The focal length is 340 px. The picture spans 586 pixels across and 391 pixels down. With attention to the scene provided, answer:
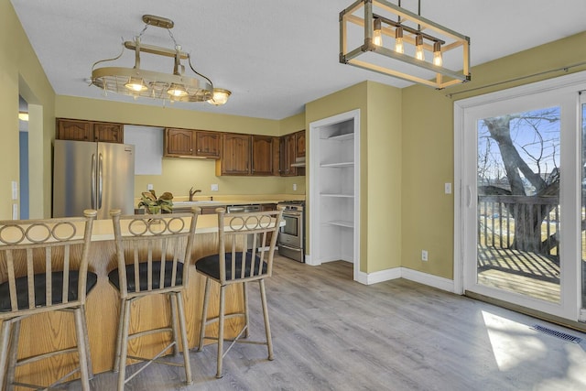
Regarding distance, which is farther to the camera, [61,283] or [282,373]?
[282,373]

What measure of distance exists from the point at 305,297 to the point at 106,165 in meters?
3.12

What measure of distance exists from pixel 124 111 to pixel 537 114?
5211 millimetres

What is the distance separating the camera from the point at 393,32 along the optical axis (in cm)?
184

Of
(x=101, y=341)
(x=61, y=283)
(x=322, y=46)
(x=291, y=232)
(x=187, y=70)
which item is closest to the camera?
(x=61, y=283)

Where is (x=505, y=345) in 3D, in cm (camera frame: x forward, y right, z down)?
(254, 159, 112)

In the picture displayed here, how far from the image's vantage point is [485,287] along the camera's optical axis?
3527 millimetres

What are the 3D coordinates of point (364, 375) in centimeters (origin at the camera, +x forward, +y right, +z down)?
(215, 45, 114)

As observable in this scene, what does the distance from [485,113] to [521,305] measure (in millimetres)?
1913

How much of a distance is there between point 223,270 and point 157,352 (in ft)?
2.74

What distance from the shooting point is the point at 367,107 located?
13.4 ft

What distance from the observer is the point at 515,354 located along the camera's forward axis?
2.41 meters

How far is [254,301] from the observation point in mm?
3482

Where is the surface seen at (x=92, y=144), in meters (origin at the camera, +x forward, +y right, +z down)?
(4.45, -2.61, -0.67)

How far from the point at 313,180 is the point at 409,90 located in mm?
1796

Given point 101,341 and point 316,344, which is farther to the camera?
point 316,344

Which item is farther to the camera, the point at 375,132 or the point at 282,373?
the point at 375,132

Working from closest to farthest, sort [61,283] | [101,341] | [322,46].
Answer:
[61,283] → [101,341] → [322,46]

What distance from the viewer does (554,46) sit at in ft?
9.65

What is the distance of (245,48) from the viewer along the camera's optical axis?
315 centimetres

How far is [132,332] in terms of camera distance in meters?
2.29

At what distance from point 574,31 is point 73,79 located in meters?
5.04

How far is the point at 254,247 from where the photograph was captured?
83.8 inches
